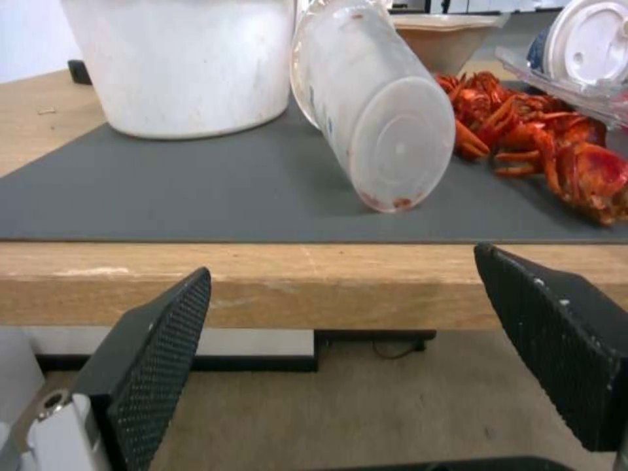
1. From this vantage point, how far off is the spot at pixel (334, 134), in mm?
177 mm
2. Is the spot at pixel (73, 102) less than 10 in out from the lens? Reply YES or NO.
NO
